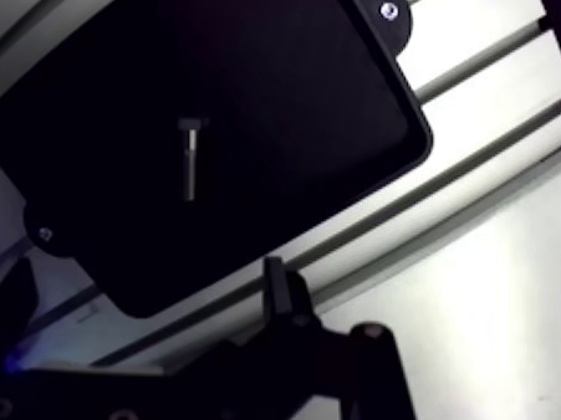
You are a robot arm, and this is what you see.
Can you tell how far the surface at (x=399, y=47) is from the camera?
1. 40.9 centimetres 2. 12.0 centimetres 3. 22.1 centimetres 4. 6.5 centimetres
3.
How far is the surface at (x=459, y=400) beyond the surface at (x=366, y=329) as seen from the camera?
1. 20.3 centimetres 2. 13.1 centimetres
1.
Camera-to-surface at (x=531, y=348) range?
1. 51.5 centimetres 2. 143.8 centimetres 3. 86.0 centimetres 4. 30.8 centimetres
4.
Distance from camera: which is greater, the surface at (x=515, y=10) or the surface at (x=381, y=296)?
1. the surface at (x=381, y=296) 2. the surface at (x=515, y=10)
1.
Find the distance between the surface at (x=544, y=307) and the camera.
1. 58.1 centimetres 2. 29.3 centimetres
2.
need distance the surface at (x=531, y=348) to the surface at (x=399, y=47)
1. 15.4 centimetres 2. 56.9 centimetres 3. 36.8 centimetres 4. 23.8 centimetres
4.
